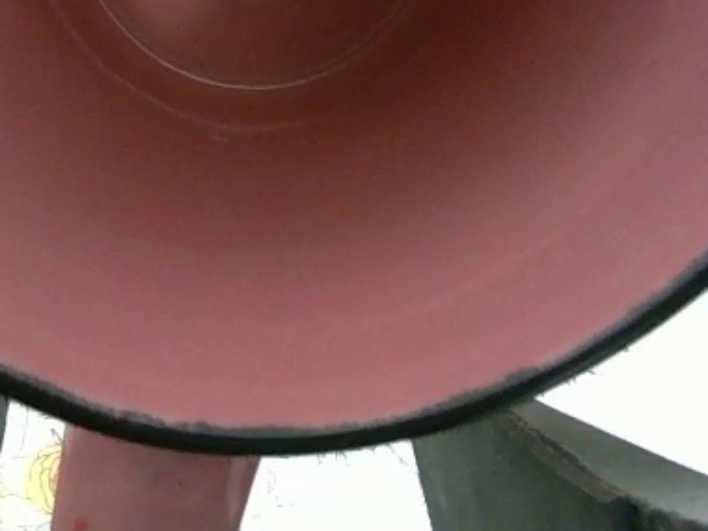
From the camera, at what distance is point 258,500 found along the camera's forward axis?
216 mm

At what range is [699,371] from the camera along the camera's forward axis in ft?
0.706

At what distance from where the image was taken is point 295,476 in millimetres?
214

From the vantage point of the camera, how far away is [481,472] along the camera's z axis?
11.1 cm

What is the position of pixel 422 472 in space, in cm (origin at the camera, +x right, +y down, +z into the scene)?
(1.1, 3.6, 14.3)

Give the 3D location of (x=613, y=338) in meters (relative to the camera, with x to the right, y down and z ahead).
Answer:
(0.018, 0.005, 0.062)

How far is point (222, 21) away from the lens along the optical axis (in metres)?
0.138

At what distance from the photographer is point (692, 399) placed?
8.60 inches

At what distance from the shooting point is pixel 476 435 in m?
0.113

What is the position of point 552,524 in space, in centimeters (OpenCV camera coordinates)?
(2.0, 2.7, 9.0)

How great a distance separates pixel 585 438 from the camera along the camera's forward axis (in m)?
0.102

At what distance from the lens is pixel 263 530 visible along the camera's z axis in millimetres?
220
